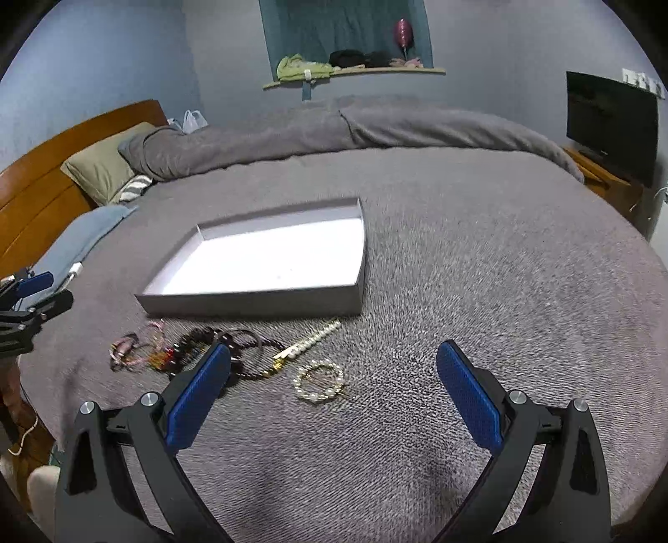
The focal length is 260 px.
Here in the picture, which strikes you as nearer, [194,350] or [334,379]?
[334,379]

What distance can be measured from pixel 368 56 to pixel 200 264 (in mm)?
2496

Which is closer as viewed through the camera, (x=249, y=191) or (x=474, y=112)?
(x=249, y=191)

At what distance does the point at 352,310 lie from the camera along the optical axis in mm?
231

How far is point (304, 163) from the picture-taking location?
683 mm

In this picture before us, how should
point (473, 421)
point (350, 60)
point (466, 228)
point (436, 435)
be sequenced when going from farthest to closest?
point (350, 60) → point (466, 228) → point (436, 435) → point (473, 421)

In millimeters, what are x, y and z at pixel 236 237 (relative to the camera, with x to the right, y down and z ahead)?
(-159, -61, 411)

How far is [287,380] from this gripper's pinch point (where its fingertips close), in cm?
8.6

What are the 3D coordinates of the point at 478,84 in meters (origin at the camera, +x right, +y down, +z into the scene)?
(1.334, -1.711, 1.550)

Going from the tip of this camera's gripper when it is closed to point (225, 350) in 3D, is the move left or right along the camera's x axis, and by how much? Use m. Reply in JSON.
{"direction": "left", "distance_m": 0.049}

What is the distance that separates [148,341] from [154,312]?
0.048 meters

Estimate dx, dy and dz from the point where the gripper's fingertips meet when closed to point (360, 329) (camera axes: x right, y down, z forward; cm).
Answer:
(2.5, 1.2, 9.0)

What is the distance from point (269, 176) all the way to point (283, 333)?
1.762ft

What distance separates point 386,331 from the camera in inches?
8.37

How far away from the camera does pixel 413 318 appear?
0.217 m

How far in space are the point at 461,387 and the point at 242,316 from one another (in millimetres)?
224

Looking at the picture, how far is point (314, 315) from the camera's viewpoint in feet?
0.789

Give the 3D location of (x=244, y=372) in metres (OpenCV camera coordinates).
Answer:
(-0.075, 0.086, 0.204)

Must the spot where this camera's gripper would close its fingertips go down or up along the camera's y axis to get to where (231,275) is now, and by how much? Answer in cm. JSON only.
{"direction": "up", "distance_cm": 3.4}

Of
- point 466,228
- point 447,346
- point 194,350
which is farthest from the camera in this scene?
point 466,228

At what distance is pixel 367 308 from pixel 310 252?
0.125 meters

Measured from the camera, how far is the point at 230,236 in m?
0.418

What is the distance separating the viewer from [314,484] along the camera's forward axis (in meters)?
0.134

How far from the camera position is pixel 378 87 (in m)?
1.789

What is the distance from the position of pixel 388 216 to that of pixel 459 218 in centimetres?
10.9

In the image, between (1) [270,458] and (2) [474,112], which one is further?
(2) [474,112]

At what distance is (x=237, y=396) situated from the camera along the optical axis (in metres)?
0.182
